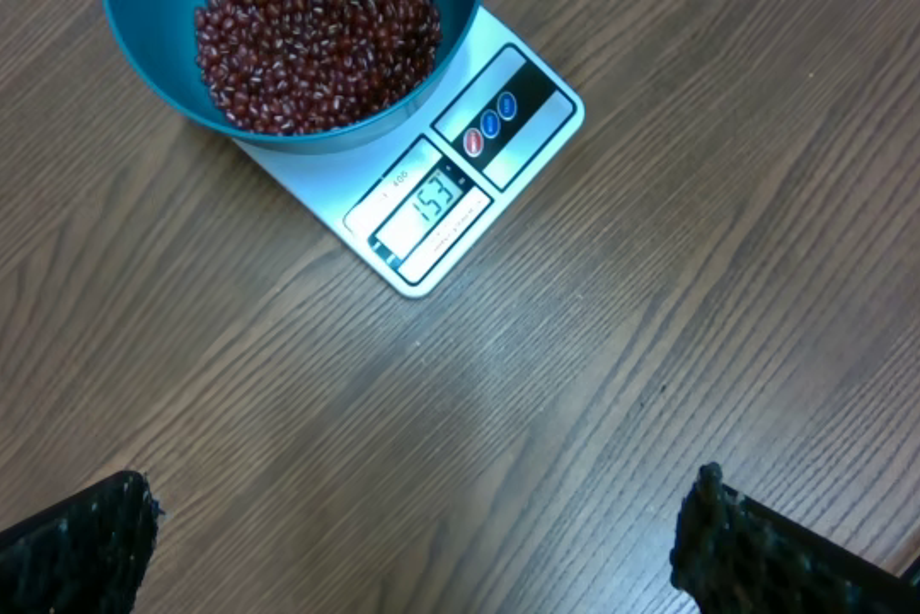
Suppose you drive the end effector forward by 30 centimeters. Would you still come up short of the blue bowl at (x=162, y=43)? Return a boolean.
False

Would you say the display at (x=435, y=195) is less than 60 centimeters from the gripper's fingertips? Return a boolean.
True

Checking alignment with the blue bowl: does the arm go left or right?
Left

